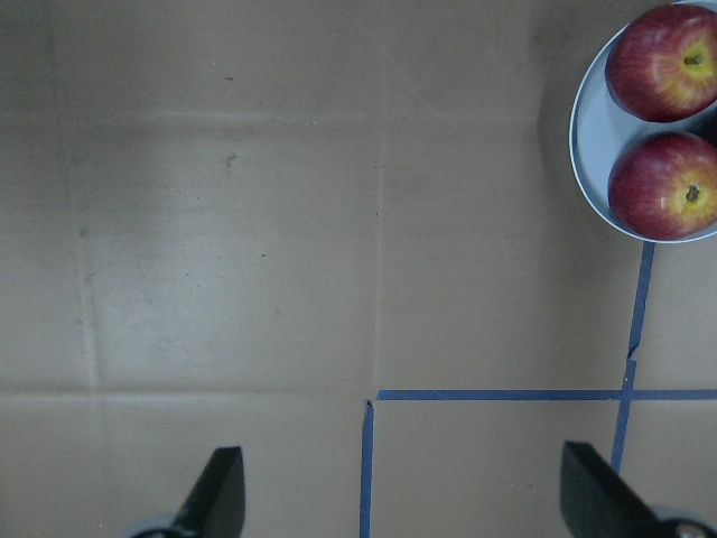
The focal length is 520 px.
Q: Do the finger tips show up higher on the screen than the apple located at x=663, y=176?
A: No.
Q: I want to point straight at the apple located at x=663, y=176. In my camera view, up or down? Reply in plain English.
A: The answer is up.
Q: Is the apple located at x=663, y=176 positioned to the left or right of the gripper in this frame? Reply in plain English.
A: The answer is right.
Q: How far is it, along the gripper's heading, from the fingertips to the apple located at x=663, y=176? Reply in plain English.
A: Still 8.6in.
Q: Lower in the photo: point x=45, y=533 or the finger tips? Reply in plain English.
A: Point x=45, y=533 is lower in the photo.
